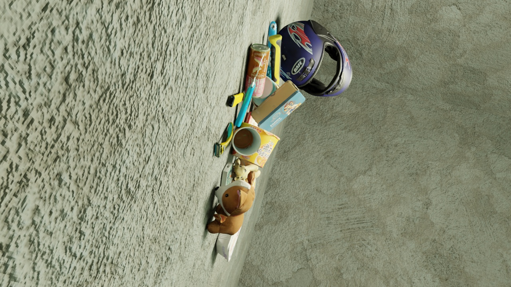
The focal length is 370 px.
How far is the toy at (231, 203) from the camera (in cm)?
106.5
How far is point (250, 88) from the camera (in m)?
1.03
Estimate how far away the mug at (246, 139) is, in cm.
104.2
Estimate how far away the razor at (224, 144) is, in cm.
96.5
